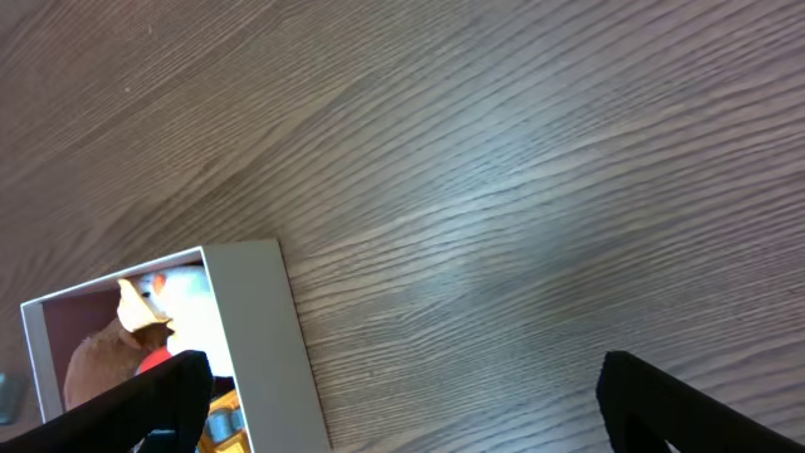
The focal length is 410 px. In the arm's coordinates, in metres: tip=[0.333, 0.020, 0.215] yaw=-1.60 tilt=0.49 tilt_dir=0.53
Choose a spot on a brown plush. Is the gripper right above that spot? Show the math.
Brown plush: pixel (107, 357)
Where the gripper would land: (480, 264)
Error right in the picture ≈ -0.293 m
Error up in the picture ≈ -0.081 m
Picture right, in the arm's axes = (cos(yaw), sin(yaw)) = (cos(-1.60), sin(-1.60)) = (-0.029, -1.000)
Picture up, in the arm's axes = (-sin(yaw), cos(yaw)) = (1.000, -0.029)
Move = error right * picture right + error up * picture up = -0.293 * (-0.029, -1.000) + (-0.081) * (1.000, -0.029) = (-0.073, 0.295) m
Goal = tip + move = (0.333, 0.020) + (-0.073, 0.295) = (0.260, 0.315) m
Distance to move = sqrt((-0.073)^2 + 0.295^2) = 0.304 m
Lined up (within 0.02 m)? 0.304 >= 0.02, so no
